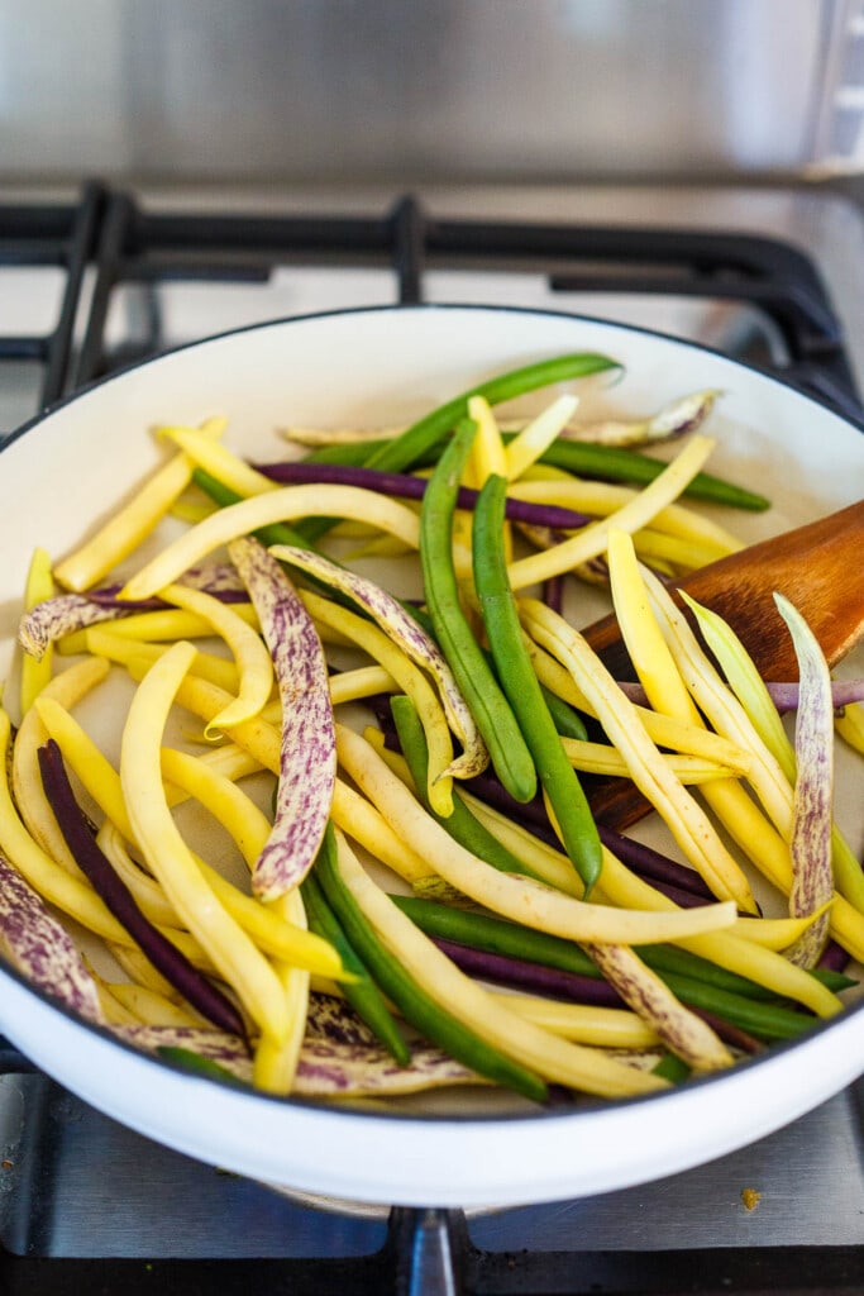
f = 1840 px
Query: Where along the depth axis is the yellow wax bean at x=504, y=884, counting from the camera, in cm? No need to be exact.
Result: Somewhere near 49 centimetres.
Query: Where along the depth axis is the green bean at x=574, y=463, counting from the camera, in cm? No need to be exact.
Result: Somewhere near 63 centimetres.
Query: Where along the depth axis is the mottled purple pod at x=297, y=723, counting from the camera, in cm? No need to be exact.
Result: Somewhere near 52 centimetres.
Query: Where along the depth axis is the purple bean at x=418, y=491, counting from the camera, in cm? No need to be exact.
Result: Somewhere near 61 centimetres.
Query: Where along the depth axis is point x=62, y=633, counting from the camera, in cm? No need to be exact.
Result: Somewhere near 57 centimetres.
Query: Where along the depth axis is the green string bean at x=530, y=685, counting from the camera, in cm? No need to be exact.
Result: Somewhere near 53 centimetres.
